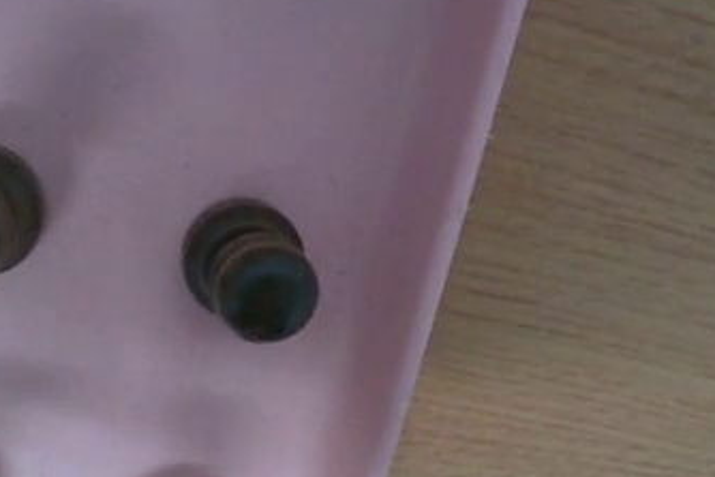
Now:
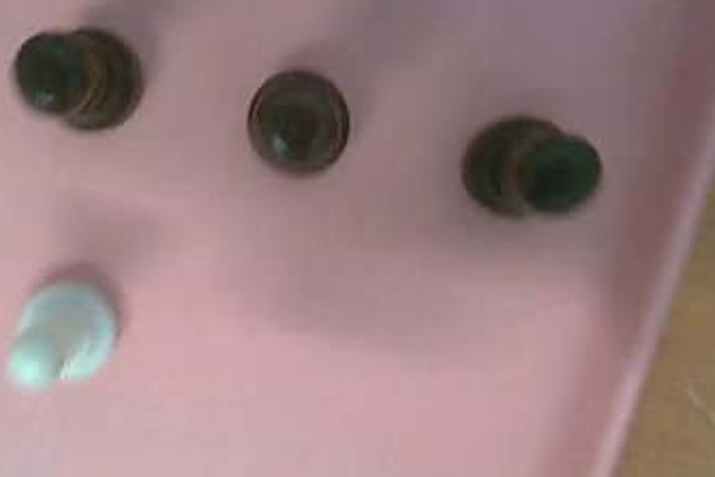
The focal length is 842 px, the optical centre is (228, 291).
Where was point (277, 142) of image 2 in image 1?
out of view
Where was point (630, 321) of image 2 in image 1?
[366, 432]
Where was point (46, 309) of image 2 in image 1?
out of view
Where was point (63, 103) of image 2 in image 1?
out of view
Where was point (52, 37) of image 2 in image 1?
out of view
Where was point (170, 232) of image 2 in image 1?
out of view
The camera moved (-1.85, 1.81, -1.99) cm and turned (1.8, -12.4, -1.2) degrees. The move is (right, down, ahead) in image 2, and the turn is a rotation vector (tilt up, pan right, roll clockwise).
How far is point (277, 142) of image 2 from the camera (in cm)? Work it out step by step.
Match in image 1: out of view, so can't triangulate
Depth by eye ~ 10.6 cm
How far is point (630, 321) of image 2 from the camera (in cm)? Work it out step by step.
Match in image 1: (366, 432)
Lens distortion: small
With the camera's turn undone = (366, 432) rotated by (-1.8, 12.4, 1.2) degrees = (561, 474)
Shift in y = 474 - 321 = 153 px
Pixels from centre = 474 - 291 = 183 px
Depth = (focal length * move down - pixels from centre * move ahead) / shift = (842 * 1.81 - 183 * (-1.99)) / 153 = (1524.02 - (-364.17)) / 153 = 1888.19 / 153 = 12.3 cm
